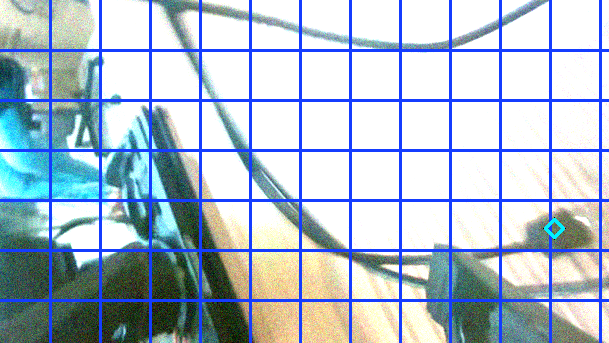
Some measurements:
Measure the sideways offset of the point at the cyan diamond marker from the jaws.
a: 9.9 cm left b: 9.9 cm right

b

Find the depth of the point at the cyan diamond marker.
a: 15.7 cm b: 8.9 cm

a

